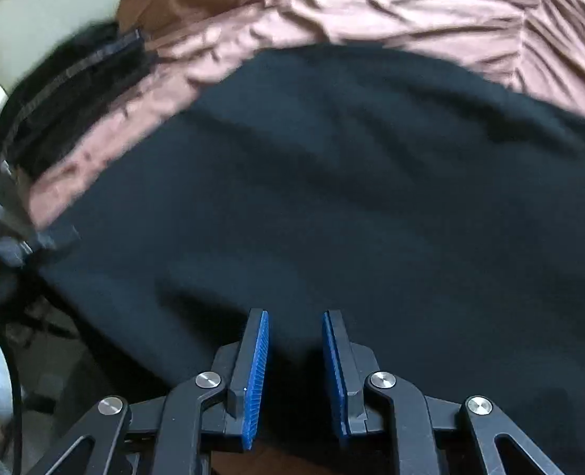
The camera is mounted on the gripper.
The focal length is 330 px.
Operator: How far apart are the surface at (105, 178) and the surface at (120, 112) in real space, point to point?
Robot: About 27.1 cm
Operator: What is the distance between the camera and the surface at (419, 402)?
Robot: About 7.1 cm
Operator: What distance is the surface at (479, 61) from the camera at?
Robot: About 26.7 cm
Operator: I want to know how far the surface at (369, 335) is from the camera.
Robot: About 12.7 cm
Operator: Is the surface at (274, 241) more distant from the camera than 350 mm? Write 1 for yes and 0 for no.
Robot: 0
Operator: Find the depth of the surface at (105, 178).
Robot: About 19.9 cm
